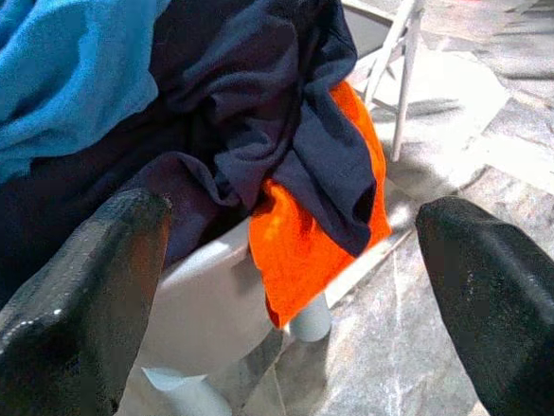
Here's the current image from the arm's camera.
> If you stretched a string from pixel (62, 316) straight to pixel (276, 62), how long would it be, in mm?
roughly 197 mm
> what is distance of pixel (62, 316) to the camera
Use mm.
roughly 57 mm
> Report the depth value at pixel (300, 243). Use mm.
roughly 233 mm
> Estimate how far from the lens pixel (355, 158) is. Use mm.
roughly 212 mm
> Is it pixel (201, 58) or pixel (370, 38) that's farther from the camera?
pixel (370, 38)
